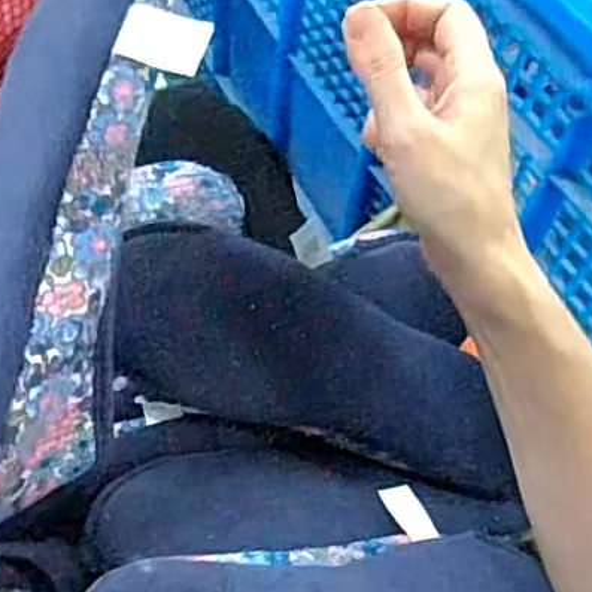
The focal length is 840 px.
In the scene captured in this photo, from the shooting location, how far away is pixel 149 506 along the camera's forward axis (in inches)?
15.61

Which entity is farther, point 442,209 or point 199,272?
point 199,272

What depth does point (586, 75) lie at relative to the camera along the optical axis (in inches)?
18.33

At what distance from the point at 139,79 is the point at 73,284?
0.260 feet

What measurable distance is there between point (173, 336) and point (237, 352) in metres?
0.036

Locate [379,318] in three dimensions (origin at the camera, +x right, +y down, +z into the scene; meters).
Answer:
(0.046, 0.013, 0.464)

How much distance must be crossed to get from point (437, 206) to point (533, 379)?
87mm

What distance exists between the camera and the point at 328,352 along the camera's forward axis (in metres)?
0.463

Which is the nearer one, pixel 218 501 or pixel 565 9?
pixel 218 501

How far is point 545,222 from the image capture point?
1.739 feet

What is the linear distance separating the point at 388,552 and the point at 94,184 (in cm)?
21.4

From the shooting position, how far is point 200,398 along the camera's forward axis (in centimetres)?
44.9

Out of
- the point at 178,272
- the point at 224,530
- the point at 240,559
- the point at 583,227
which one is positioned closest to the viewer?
the point at 240,559

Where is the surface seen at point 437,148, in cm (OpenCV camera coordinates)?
(5.7, -6.0, 34.7)

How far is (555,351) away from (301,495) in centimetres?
14.8

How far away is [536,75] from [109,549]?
0.354m

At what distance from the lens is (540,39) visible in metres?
0.486

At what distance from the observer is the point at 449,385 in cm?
46.0

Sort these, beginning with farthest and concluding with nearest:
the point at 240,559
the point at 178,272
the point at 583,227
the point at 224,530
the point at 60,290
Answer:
the point at 583,227 > the point at 178,272 > the point at 224,530 > the point at 240,559 > the point at 60,290

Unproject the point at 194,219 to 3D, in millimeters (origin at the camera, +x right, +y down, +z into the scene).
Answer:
(-58, -43, 478)

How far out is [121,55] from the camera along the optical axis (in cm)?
30.7

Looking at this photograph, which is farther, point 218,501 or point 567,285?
point 567,285

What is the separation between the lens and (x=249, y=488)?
423mm
